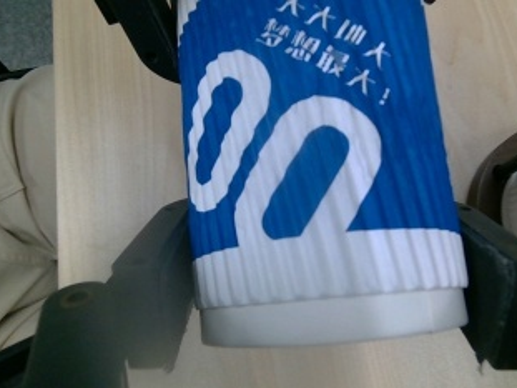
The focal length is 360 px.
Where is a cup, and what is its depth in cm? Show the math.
Position in the image: (320, 167)
Edges: (188, 176), (444, 159)
Apparent span = √((444 − 188)² + (176 − 159)²) = 257 px
True span ≈ 5.0 cm
Distance = focal length × true span ÷ apparent span = 360 × 5.0 ÷ 257 = 7.0 cm
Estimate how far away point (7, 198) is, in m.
0.28
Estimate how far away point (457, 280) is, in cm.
6.2
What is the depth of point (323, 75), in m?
0.07
